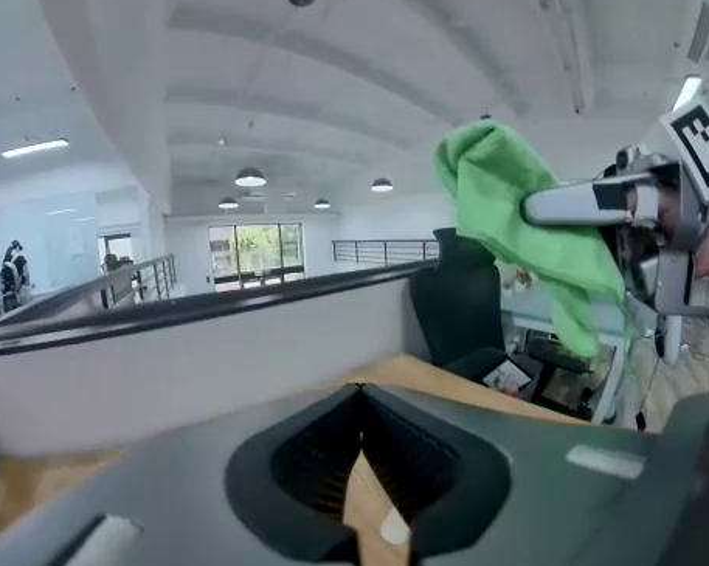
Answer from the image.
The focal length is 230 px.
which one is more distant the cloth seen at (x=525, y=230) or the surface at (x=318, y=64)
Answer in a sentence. The farther one is the surface at (x=318, y=64).
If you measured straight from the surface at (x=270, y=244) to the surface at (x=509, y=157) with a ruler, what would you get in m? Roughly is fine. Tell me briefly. Around 7.1 m, point to point.
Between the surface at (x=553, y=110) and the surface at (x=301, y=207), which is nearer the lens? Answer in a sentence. The surface at (x=553, y=110) is closer to the camera.
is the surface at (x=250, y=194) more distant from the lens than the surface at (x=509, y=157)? yes
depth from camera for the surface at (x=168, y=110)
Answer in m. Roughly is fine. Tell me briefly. 2.7 m or so.
